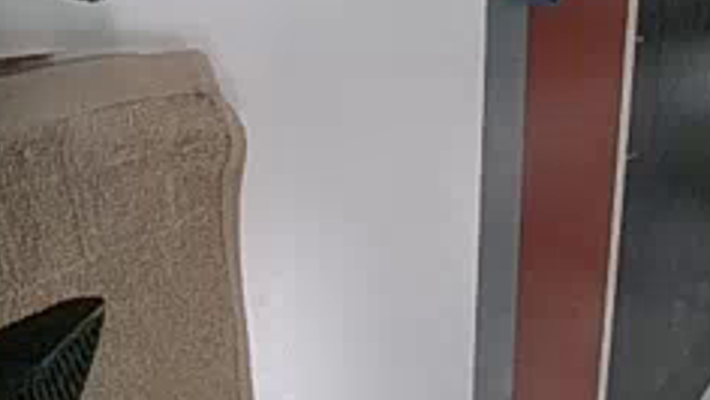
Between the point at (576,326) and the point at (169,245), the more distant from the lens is the point at (576,326).
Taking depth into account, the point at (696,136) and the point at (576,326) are 1.66 metres apart.
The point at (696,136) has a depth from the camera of 3.72 metres.
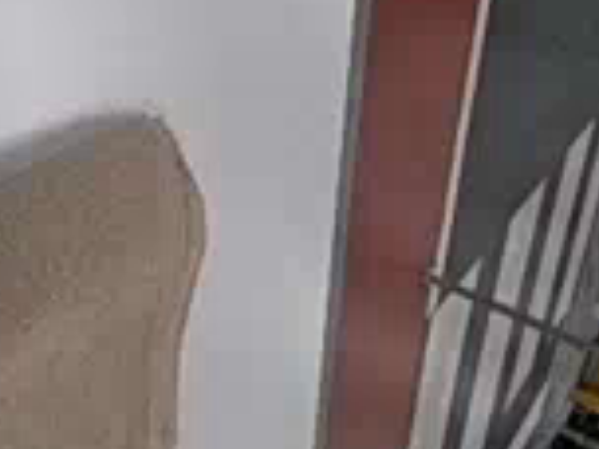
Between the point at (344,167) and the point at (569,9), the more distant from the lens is the point at (569,9).
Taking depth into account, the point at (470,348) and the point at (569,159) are 1.47 metres apart.
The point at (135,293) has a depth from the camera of 0.35 metres.
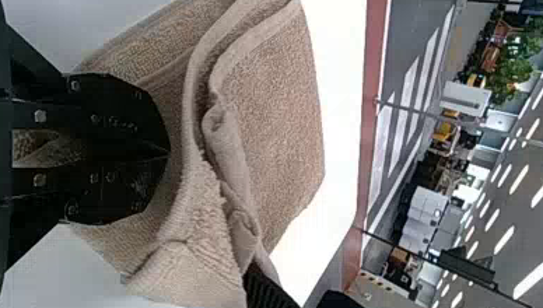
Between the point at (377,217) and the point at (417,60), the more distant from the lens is the point at (377,217).
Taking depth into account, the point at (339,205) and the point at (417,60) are 4.62 metres apart.
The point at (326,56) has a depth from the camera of 0.37 metres.
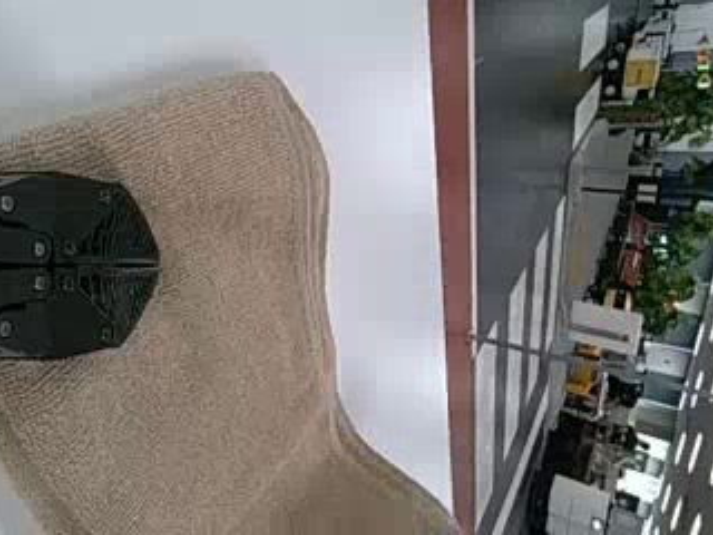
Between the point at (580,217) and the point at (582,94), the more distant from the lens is the point at (580,217).
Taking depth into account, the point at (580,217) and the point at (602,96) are 1.70 metres apart.
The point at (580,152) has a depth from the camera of 6.05 metres.
